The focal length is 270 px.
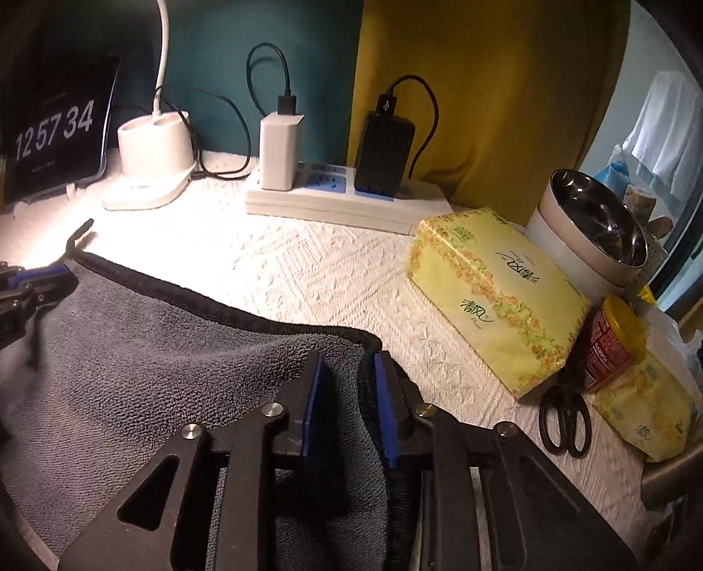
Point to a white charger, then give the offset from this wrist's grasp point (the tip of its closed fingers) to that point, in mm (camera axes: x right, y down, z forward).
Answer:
(278,150), offset (-54, -139, 50)

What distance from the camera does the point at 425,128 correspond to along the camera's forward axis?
224 millimetres

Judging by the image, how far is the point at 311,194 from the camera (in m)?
0.206

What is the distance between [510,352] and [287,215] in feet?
0.628

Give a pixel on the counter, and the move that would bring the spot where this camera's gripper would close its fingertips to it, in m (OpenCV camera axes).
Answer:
(306, 268), offset (-0.029, -0.049, 0.052)

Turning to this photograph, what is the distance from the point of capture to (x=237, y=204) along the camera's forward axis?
8.63 inches

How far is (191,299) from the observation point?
5.45 inches

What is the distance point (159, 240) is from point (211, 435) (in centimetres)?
16.9

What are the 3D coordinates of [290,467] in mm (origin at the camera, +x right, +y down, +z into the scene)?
(-16, 50, 62)

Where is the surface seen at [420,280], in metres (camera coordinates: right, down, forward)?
(0.048, -0.005, 0.179)

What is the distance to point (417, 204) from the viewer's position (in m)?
0.226

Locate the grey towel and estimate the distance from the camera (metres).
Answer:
[131,352], 0.101 metres

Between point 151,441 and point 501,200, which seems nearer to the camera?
point 151,441

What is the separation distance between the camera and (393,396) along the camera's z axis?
86mm

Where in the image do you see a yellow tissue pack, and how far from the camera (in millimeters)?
[496, 299], 131 millimeters

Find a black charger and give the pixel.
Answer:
[382, 150]

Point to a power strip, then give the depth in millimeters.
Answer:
[343,197], 210 millimeters

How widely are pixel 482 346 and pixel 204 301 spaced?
16.6cm

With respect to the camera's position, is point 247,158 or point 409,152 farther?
point 247,158

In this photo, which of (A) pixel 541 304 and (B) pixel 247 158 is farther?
(B) pixel 247 158

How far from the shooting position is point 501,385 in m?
0.142

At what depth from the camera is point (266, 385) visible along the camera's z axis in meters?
0.108

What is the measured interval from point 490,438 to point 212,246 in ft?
0.646
